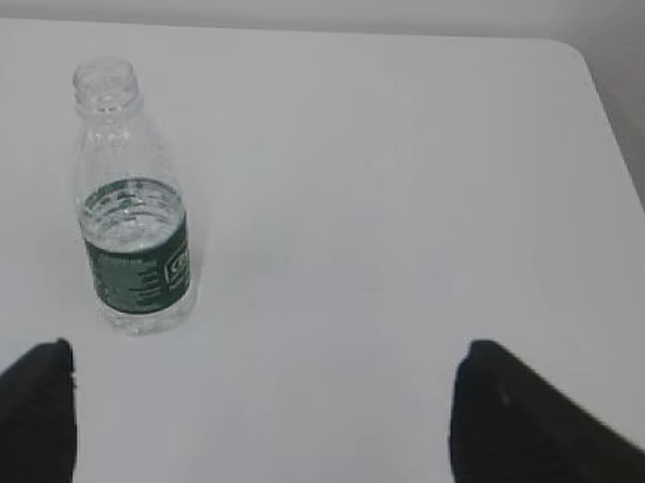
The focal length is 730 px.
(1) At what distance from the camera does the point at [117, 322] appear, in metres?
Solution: 0.430
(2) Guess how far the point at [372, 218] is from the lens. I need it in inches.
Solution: 20.6
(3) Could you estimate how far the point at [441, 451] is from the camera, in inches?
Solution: 16.1
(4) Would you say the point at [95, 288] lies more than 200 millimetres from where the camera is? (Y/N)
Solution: Y
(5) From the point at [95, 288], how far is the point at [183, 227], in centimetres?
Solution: 6.9
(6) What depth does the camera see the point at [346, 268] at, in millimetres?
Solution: 491
